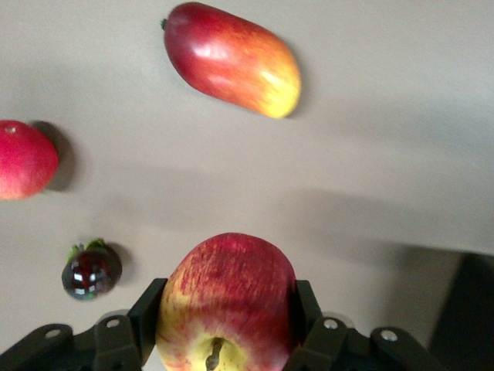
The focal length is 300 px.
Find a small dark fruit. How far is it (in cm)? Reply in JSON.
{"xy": [91, 273], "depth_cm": 32.0}
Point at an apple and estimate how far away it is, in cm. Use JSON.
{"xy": [228, 271], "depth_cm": 13.2}
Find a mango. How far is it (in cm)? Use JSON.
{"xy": [232, 58], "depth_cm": 22.3}
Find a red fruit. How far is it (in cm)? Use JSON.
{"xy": [23, 158], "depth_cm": 28.3}
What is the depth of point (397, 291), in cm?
31.6
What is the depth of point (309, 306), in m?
0.128
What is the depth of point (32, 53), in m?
0.303
